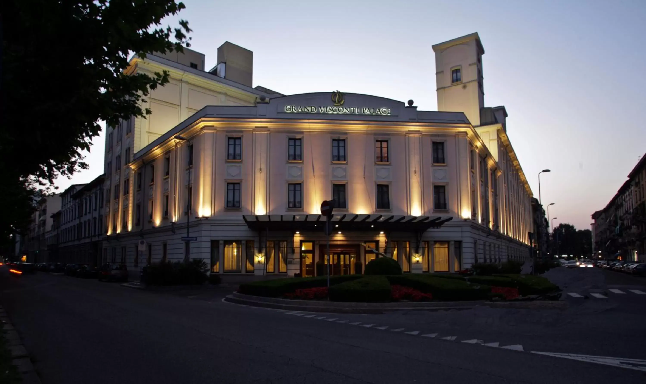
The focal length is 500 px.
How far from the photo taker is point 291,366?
7977 millimetres

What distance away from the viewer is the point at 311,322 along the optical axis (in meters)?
14.0

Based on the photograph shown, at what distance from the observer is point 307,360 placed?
8.45 meters

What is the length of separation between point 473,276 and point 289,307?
11.3 metres

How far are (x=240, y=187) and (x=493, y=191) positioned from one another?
28954mm

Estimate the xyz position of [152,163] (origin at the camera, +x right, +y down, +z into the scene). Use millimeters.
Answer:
(-15849, -2637, 46281)

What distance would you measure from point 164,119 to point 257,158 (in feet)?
61.2

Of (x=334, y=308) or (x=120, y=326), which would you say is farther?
(x=334, y=308)

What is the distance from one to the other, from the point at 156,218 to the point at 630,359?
4008 centimetres

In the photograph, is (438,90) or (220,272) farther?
(438,90)

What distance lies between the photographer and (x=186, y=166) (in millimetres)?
39344

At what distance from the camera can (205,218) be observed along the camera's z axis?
35781 millimetres

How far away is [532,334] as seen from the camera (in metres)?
11.7

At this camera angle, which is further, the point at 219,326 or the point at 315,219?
the point at 315,219

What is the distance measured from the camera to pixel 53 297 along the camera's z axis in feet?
75.5

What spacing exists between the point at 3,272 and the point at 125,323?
64.3m

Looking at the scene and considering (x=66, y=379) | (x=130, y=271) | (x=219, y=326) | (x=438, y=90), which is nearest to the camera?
(x=66, y=379)

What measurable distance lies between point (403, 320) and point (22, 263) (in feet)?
203

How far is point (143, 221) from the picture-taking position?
4703 centimetres

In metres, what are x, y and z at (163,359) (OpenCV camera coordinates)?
(-2.78, 2.91, 8.64)

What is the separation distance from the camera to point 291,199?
3644 cm

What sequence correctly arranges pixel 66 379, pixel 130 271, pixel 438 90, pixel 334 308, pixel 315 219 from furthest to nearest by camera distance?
1. pixel 438 90
2. pixel 130 271
3. pixel 315 219
4. pixel 334 308
5. pixel 66 379

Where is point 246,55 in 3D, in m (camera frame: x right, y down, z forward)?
(-9.25, -16.45, 59.75)
